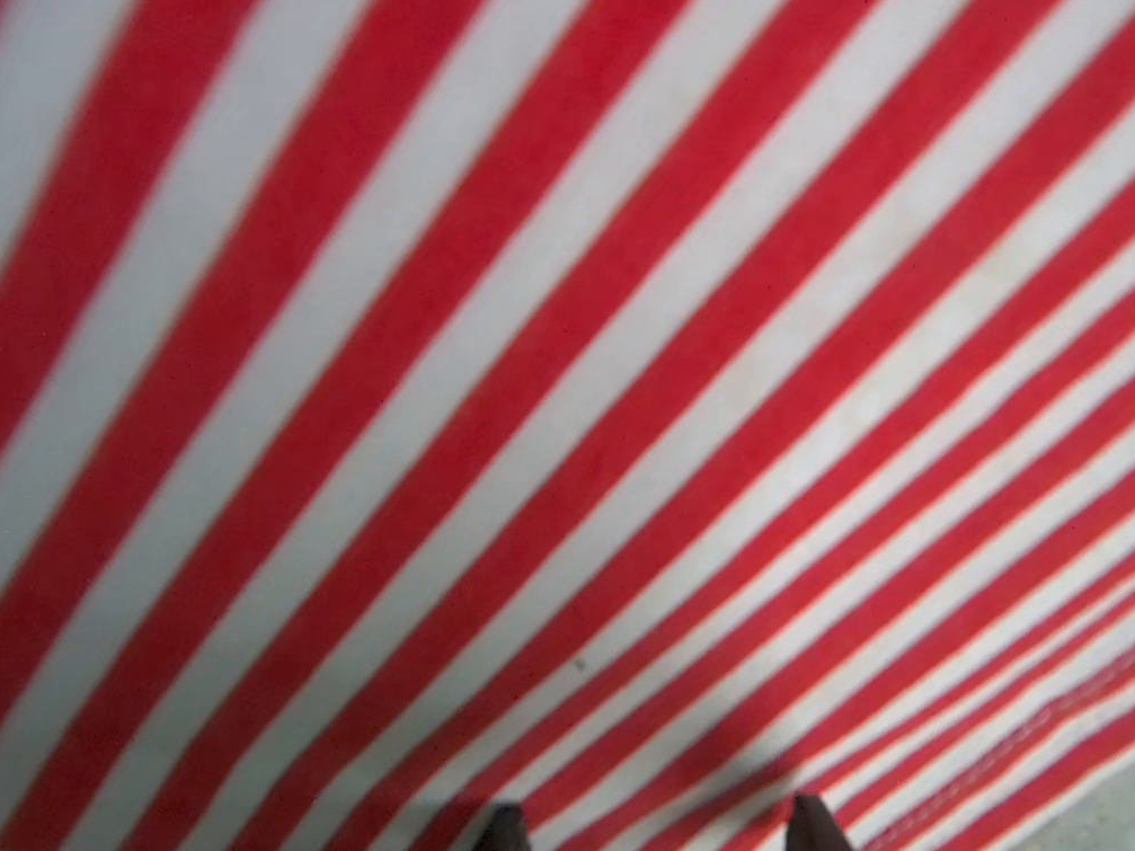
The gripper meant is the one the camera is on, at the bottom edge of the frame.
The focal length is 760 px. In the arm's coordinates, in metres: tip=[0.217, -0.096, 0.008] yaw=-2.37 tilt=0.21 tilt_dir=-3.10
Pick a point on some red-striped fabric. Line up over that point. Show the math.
Red-striped fabric: pixel (653, 266)
Spot straight below the gripper: (644, 797)
Offset right in the image ≈ 0.001 m
Offset up in the image ≈ 0.070 m
Image right, in the arm's axes = (cos(yaw), sin(yaw)) = (cos(-2.37), sin(-2.37)) = (-0.717, -0.697)
Image up, in the arm's axes = (-sin(yaw), cos(yaw)) = (0.697, -0.717)
Move = offset right · image right + offset up · image up = 0.001 · (-0.717, -0.697) + 0.070 · (0.697, -0.717) = (0.048, -0.051) m
New position = tip + move = (0.217, -0.096) + (0.048, -0.051) = (0.265, -0.147) m
Distance to move = √(0.048² + (-0.051)²) = 0.070 m
Already lined up (within 0.02 m)? 0.070 ≥ 0.02, so no
